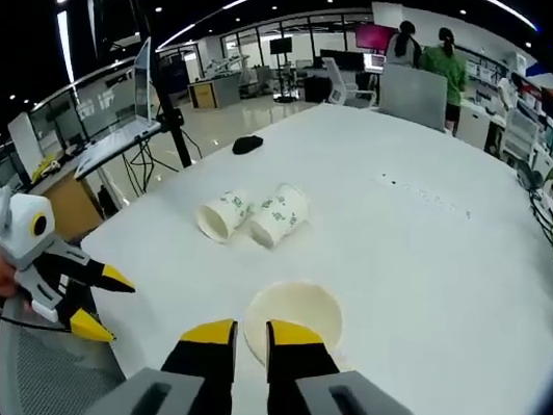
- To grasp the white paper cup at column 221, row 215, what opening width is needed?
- 56 mm
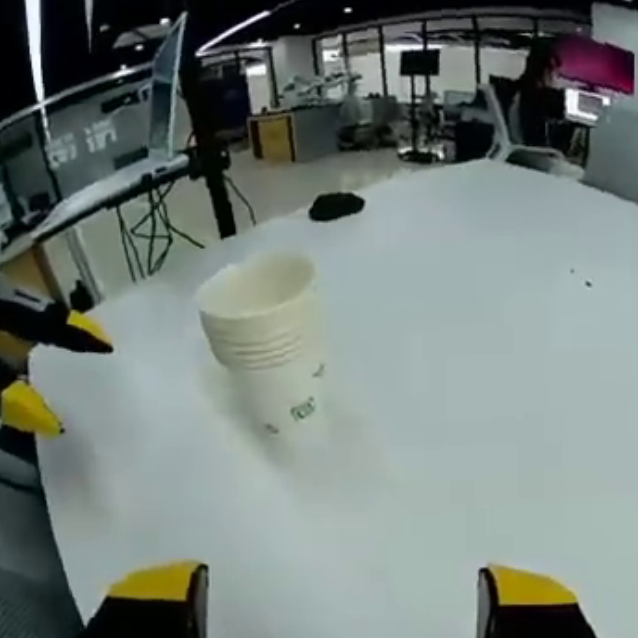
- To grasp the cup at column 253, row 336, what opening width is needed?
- 68 mm
